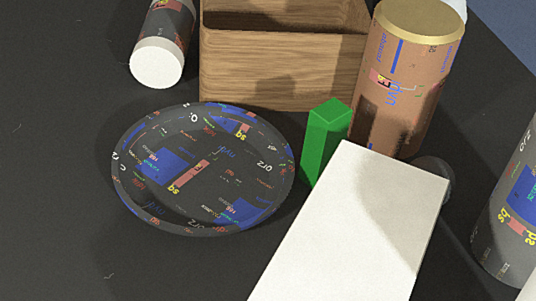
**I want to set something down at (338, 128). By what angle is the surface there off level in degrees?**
90°

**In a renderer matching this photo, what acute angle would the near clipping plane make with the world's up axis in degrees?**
44°

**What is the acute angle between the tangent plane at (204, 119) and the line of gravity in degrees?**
55°

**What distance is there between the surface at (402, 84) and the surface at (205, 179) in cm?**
16.3cm

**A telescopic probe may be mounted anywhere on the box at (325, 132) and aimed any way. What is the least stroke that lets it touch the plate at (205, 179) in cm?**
0.5cm

